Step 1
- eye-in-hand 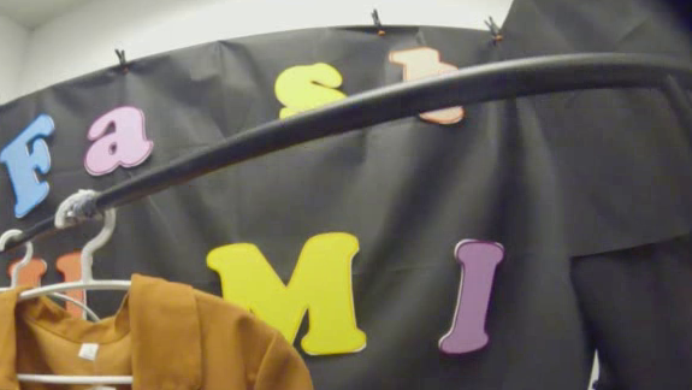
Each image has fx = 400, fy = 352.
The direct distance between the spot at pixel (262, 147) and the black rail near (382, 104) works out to 74mm.
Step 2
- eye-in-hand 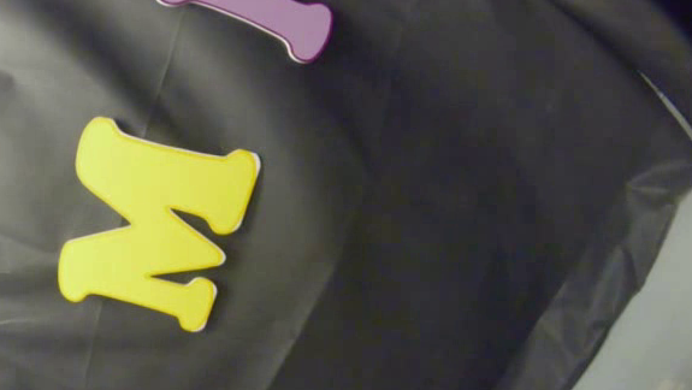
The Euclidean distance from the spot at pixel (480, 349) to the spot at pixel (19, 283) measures 1048mm.
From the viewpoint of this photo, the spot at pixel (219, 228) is 608mm away.
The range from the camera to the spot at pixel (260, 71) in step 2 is 604mm.
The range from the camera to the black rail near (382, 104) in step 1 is 183mm.
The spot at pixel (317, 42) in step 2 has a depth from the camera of 622mm.
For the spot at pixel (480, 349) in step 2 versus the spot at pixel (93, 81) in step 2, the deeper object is the spot at pixel (480, 349) in step 2.
